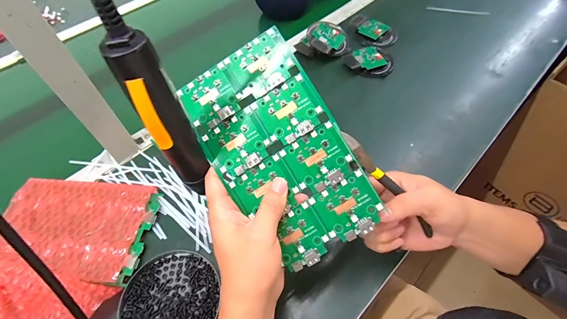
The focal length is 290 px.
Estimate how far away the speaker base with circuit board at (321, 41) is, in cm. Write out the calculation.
Endpoints: (294, 45), (348, 45)
True span ≈ 11.0 cm
Apparent span = 348 − 294 = 54 px
Depth = focal length × true span ÷ apparent span = 290 × 11.0 ÷ 54 = 59.1 cm
